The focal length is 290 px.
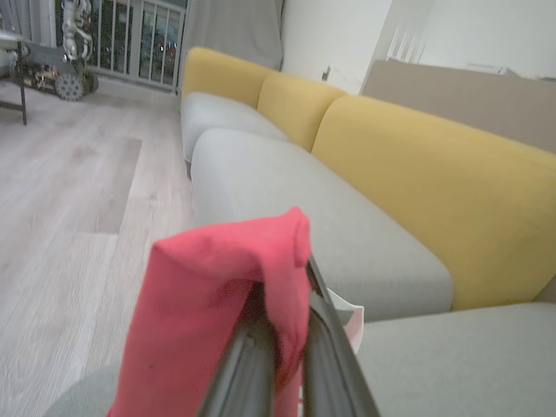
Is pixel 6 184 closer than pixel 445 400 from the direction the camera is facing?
No

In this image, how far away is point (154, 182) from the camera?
156.0 centimetres

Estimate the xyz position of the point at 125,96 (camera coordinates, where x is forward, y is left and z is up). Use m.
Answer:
(3.265, 1.696, 1.248)

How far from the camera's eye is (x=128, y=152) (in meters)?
1.828

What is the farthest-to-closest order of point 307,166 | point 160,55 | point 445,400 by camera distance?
point 160,55
point 307,166
point 445,400

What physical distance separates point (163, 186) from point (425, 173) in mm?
1234

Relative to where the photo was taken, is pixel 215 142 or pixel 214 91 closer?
pixel 215 142

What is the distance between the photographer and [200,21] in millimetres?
3124

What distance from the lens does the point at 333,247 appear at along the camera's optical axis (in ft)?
2.122

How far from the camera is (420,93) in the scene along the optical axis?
138.5 cm

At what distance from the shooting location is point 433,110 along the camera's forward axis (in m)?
1.277

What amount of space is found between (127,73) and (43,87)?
1013 millimetres

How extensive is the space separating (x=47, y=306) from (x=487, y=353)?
38.36 inches

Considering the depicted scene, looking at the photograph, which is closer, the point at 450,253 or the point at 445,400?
the point at 445,400

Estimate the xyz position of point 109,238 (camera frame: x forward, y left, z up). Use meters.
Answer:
(1.051, 0.601, -0.109)

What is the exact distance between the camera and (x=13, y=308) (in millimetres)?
715

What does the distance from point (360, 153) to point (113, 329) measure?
1079 millimetres

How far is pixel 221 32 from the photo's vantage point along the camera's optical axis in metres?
3.180

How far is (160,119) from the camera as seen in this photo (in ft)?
9.063

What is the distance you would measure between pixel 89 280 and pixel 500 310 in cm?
105.6

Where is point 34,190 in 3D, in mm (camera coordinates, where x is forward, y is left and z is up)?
(1197, 994, 74)

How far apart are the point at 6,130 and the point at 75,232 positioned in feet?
3.764

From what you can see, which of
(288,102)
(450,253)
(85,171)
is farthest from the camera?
(288,102)
